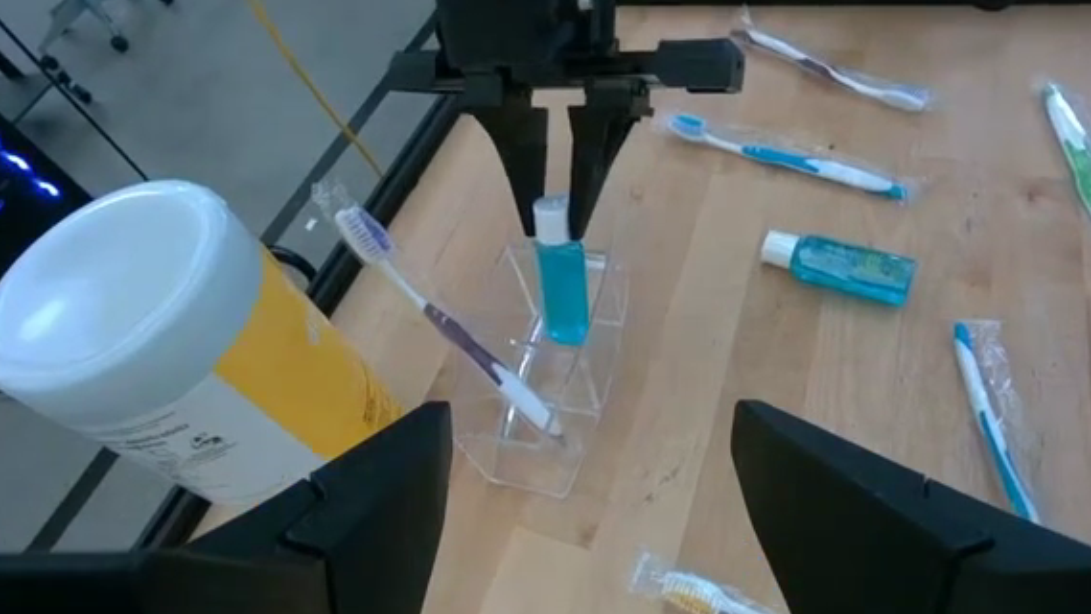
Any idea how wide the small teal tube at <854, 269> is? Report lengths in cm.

3.2

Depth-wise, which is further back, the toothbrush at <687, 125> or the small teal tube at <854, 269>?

toothbrush

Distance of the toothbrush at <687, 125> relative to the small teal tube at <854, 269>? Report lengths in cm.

18.5

